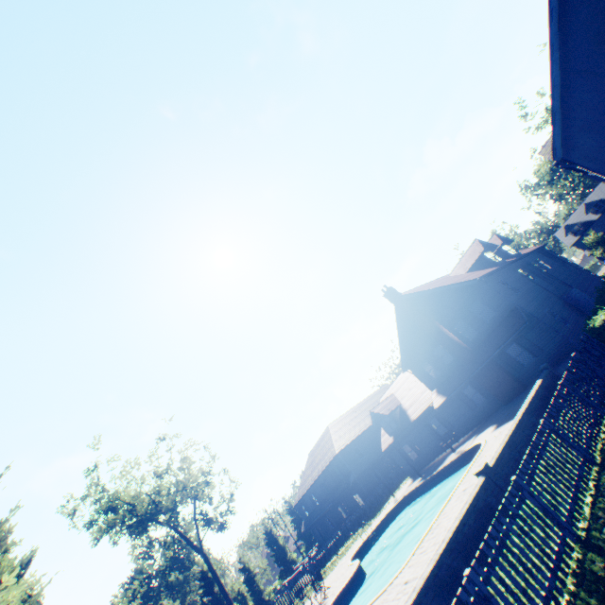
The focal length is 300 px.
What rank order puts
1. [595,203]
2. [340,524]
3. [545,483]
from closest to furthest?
1. [545,483]
2. [340,524]
3. [595,203]

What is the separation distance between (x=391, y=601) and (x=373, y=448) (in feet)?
108

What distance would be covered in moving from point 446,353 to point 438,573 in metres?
21.7

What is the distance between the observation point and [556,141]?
14.0 metres

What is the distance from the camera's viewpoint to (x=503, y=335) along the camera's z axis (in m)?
20.4

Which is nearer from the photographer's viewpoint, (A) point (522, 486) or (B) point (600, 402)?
(A) point (522, 486)

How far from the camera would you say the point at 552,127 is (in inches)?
549

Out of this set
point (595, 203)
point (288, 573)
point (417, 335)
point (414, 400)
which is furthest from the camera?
point (595, 203)

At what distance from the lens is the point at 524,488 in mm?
6164

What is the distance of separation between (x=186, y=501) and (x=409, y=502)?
29.4 metres

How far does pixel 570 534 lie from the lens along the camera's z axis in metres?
5.68

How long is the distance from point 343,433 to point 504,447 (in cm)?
3474

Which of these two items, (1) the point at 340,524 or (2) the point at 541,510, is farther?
(1) the point at 340,524

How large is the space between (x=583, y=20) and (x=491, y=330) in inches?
657

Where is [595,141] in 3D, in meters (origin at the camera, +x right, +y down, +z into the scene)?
(13.04, -7.18, 13.48)

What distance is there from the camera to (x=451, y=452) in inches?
939

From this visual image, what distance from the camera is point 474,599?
4504mm

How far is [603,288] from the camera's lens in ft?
55.4

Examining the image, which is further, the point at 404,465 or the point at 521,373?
the point at 404,465

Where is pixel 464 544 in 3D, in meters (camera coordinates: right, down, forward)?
(4.27, 6.37, 7.98)

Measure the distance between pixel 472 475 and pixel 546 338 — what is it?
433 inches

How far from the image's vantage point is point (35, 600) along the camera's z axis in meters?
14.5

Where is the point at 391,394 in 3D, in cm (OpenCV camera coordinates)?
(1018, 1050, 3447)
